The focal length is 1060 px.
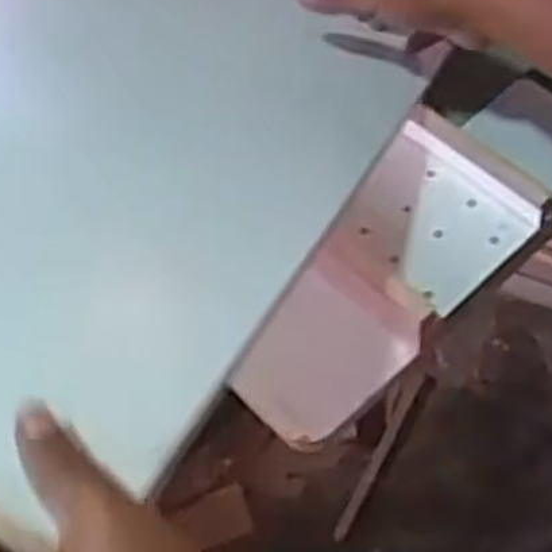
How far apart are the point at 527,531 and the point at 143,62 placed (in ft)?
3.28

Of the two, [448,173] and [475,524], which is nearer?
[448,173]

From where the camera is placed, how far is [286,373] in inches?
31.34

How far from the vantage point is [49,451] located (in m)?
0.42

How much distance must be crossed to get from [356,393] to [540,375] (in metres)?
0.99

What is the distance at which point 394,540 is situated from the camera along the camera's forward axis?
1.54m

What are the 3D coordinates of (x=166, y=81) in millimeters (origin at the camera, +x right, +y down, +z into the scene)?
(-89, -159, 867)

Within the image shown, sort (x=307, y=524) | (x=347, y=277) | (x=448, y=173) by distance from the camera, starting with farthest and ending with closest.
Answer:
(x=307, y=524) → (x=448, y=173) → (x=347, y=277)

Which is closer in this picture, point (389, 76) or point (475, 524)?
point (389, 76)

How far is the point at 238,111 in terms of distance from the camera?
34.37 inches

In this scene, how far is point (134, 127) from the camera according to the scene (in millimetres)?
876

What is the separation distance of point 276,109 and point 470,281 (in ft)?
0.73

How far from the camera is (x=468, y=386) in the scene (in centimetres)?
166.4

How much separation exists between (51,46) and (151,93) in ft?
0.28

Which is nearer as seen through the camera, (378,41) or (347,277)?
(347,277)

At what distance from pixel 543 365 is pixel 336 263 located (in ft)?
3.43

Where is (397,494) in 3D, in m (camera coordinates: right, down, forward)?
(0.179, 0.320, 1.576)

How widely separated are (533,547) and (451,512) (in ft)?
0.41

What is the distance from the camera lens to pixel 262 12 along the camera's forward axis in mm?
874

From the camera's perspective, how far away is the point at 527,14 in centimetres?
67.0

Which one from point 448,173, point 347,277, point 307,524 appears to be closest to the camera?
point 347,277

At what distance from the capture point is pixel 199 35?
87.3cm

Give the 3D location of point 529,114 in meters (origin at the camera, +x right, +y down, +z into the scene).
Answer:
(0.211, -0.135, 0.872)
